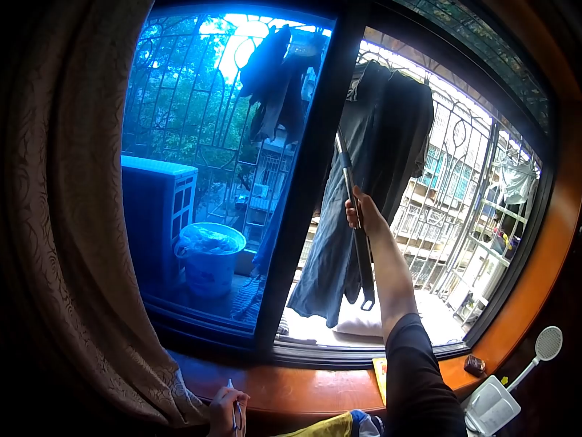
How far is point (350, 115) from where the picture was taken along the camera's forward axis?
0.696 meters

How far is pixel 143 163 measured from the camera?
0.809m

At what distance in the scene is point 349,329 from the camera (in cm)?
84.1

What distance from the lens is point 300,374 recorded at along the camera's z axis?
636 mm

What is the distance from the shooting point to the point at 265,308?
1.941 feet

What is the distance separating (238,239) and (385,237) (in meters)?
0.670

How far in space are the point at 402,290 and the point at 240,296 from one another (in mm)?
771

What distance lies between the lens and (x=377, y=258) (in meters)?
0.438

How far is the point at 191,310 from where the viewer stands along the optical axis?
0.649 meters

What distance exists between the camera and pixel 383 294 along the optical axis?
367mm

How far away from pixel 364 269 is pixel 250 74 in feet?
2.437

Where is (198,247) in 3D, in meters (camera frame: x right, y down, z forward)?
(-0.344, 0.104, 0.776)

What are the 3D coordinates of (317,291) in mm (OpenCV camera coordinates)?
(96, 265, 787)

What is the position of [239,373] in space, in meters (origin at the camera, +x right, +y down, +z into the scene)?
(-0.173, 0.506, 0.595)

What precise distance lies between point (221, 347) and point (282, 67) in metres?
0.906

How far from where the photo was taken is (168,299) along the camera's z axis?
0.834 meters
